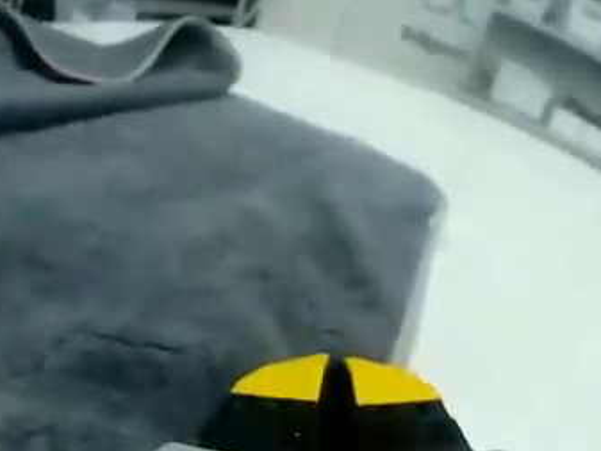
1. Is the towel seen at (141, 243) at less than 8.9 cm from the camera?
no
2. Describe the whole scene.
A dark grey cloth is spread over a white surface, with part of it folded or curled up at the top left. Yellow and black gripper fingers reach in from the bottom edge, close to the cloth's border. The background is blurry, with what look like pale boxes or other items at the upper right.
3. Give the depth of point (441, 382) relative to the camera.
13.7 cm or so.
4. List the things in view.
There is a grey cloth, a white table, yellow and black gripper fingers, and some blurry items in the background.
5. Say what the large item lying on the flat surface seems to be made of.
Soft fabric
